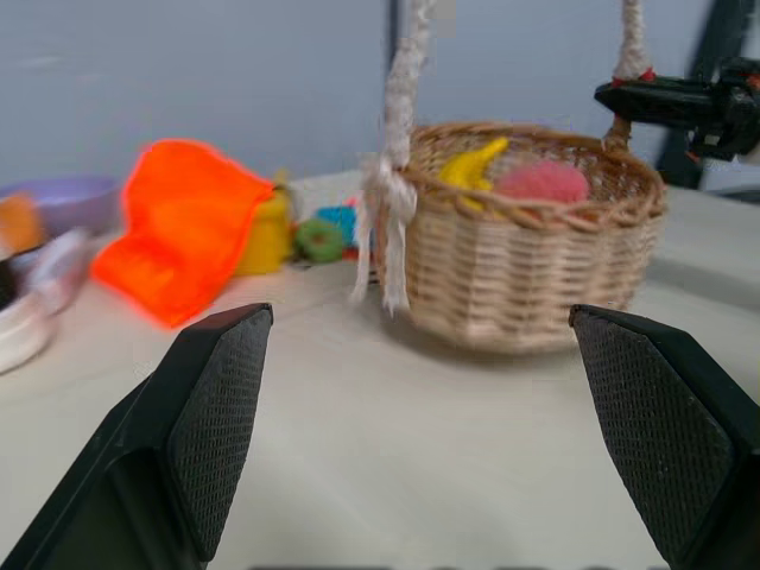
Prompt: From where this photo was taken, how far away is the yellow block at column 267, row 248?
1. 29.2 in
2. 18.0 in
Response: 2

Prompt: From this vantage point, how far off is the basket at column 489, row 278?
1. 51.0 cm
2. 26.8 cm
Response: 2

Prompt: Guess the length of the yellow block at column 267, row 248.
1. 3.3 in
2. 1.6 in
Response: 1

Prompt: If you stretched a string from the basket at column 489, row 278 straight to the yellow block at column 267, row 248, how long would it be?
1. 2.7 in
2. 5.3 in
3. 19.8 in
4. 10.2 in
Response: 4

